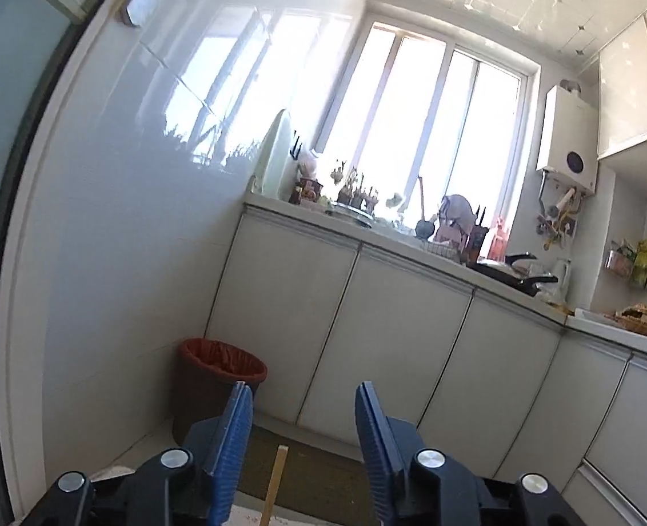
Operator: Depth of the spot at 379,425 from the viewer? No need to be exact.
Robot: 4 in
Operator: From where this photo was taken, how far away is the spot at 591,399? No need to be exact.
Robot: 30 in
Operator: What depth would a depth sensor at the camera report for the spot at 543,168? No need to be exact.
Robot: 59 in
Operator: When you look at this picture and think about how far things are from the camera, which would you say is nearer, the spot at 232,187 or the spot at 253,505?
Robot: the spot at 253,505
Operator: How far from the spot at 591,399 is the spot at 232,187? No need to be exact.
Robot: 49 in
